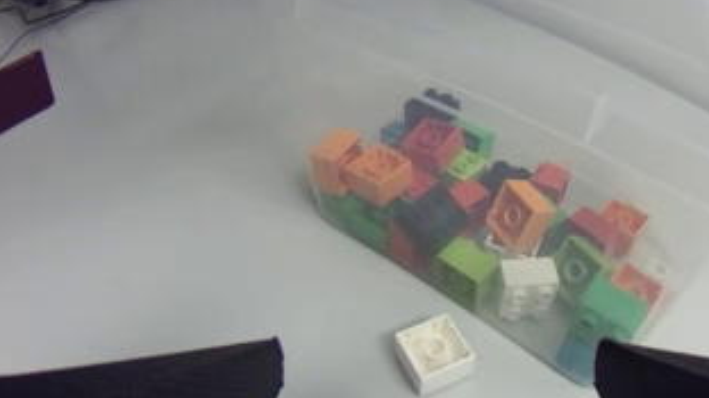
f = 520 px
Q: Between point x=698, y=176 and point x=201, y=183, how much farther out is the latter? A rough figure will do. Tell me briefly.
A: Taking point x=698, y=176 as the reference, point x=201, y=183 is farther away by 0.29 m.
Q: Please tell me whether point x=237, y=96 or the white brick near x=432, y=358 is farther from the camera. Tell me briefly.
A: Of the two, point x=237, y=96 and the white brick near x=432, y=358, the farther is point x=237, y=96.
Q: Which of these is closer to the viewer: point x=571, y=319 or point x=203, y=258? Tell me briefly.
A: Comparing point x=571, y=319 and point x=203, y=258, the smaller distance from the camera belongs to point x=571, y=319.
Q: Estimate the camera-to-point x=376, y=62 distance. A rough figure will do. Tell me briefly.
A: The distance from the camera to point x=376, y=62 is 0.22 m.
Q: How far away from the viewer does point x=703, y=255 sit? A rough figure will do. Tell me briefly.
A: Point x=703, y=255 appears at a camera distance of 0.15 m.
